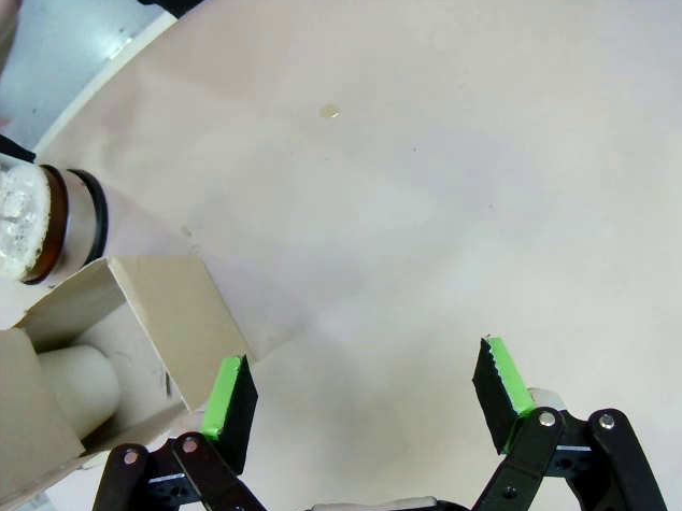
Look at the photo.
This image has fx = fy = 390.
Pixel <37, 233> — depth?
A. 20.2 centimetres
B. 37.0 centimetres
A
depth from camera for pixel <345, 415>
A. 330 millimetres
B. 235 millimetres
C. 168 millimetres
B
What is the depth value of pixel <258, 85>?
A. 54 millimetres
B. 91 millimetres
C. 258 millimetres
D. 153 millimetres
C
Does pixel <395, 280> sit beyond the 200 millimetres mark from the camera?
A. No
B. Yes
B
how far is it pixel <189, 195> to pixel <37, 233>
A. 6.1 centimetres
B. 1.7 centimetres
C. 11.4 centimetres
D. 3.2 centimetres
C
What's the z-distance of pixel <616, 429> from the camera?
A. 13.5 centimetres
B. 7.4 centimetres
B
